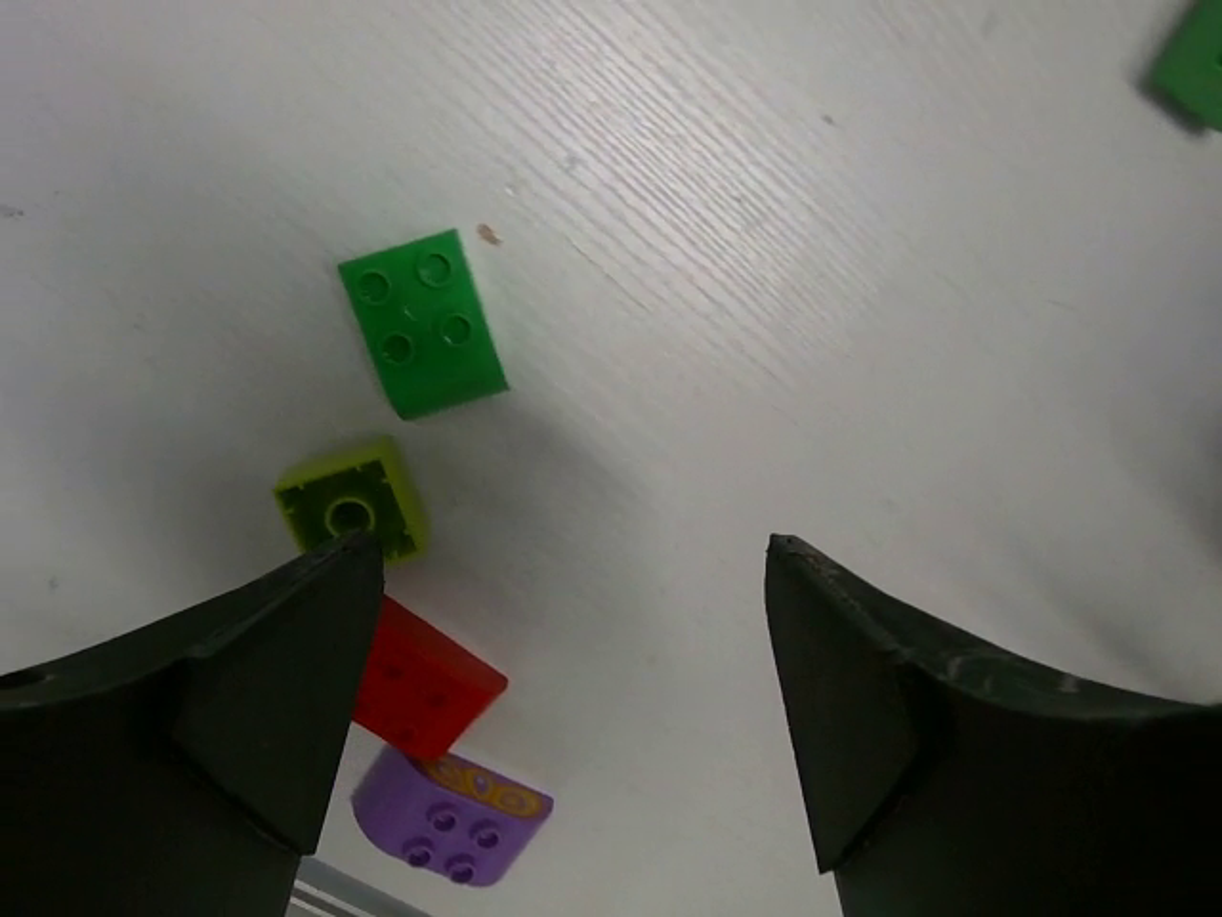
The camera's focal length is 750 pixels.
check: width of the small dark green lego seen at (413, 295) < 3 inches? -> yes
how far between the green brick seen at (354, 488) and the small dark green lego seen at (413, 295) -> 2 inches
